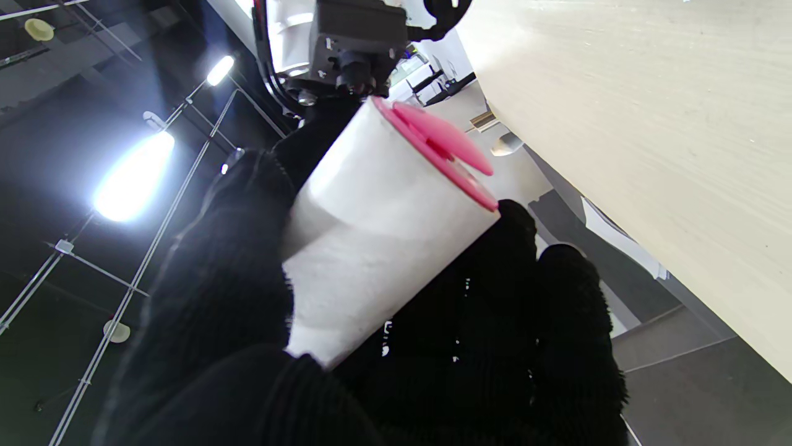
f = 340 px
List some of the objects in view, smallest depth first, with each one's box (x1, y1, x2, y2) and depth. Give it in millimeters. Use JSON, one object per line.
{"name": "fluorescent ceiling light", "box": [94, 131, 174, 222], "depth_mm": 2859}
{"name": "fluorescent ceiling light", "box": [207, 56, 235, 86], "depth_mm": 5042}

